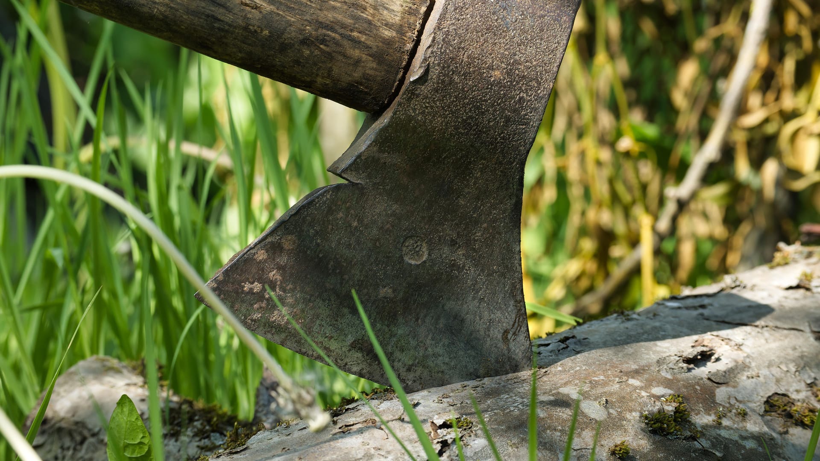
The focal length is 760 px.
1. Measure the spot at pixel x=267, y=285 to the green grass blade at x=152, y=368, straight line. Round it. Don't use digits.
nine centimetres
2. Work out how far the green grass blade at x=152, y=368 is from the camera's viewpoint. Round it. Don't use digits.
thirty-one centimetres
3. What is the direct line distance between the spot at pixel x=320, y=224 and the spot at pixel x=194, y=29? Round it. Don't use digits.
eleven centimetres
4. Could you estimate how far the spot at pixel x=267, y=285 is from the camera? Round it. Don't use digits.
thirty-eight centimetres
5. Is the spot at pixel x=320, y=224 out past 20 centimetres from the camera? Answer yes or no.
yes
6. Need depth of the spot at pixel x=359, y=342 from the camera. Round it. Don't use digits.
forty centimetres
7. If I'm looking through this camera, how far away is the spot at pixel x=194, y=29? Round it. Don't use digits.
thirty-seven centimetres
